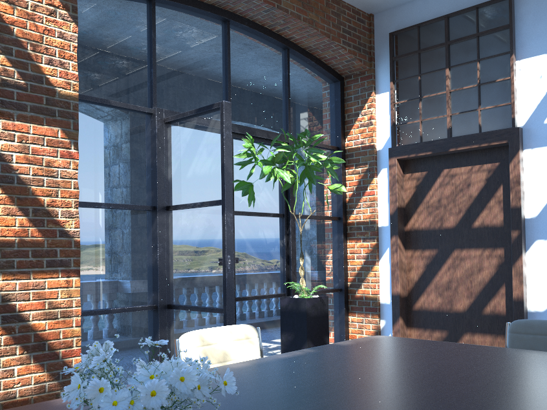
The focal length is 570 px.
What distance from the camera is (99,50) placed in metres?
4.61

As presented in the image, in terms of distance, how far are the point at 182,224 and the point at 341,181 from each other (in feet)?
8.39

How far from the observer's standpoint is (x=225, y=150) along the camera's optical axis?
438 cm

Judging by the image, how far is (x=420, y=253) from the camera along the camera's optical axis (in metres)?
6.19

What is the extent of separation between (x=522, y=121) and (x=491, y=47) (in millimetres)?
805

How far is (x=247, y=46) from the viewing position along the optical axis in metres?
5.85

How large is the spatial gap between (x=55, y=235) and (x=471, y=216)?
4.02 metres

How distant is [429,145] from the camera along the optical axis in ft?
19.8

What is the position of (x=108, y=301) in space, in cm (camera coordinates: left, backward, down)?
(131, -447, 76)

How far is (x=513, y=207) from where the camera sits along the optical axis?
17.7ft

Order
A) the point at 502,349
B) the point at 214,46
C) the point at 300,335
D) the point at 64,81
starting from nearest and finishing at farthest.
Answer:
the point at 502,349
the point at 64,81
the point at 300,335
the point at 214,46

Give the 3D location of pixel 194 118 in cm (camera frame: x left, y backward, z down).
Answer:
(64, -469, -70)

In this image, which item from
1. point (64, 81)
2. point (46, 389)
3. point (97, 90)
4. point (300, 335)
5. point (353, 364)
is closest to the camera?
point (353, 364)

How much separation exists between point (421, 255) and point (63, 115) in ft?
13.0

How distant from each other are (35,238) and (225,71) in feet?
8.81

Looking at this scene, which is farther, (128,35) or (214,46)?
(214,46)

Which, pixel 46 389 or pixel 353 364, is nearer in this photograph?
pixel 353 364

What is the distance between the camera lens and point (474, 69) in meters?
5.80

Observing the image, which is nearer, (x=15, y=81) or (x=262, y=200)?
(x=15, y=81)

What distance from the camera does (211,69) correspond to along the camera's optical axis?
5.46m

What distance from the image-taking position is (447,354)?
262 cm

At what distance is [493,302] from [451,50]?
8.46 feet

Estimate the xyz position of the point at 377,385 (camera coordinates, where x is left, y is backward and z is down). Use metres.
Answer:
(-0.37, -2.00, 0.64)
